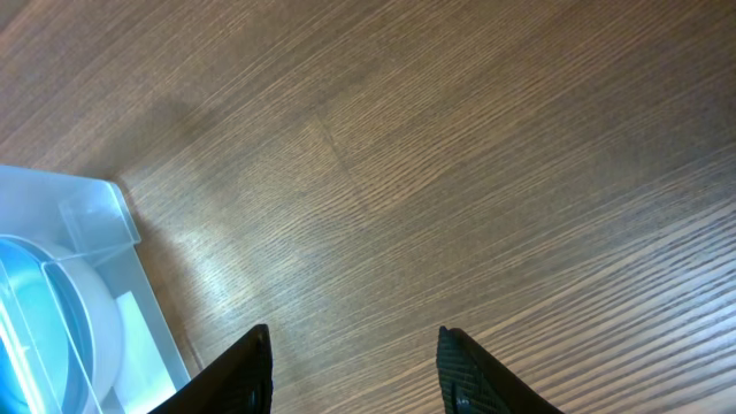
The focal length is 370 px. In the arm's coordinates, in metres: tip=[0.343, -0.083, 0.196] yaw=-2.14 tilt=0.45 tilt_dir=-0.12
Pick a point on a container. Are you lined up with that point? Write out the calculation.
Container: pixel (90, 358)
Where the gripper would land: (420, 244)
Error right in the picture ≈ -0.260 m
Error up in the picture ≈ -0.094 m
Picture right, in the arm's axes = (cos(yaw), sin(yaw)) = (cos(-2.14), sin(-2.14)) = (-0.539, -0.842)
Picture up, in the arm's axes = (-sin(yaw), cos(yaw)) = (0.842, -0.539)
Move = error right × picture right + error up × picture up = -0.260 × (-0.539, -0.842) + (-0.094) × (0.842, -0.539) = (0.061, 0.270) m
Goal = tip + move = (0.343, -0.083) + (0.061, 0.270) = (0.404, 0.187) m
Distance to move = √(0.061² + 0.270²) = 0.277 m
Lined up (within 0.02 m)? 0.277 ≥ 0.02, so no
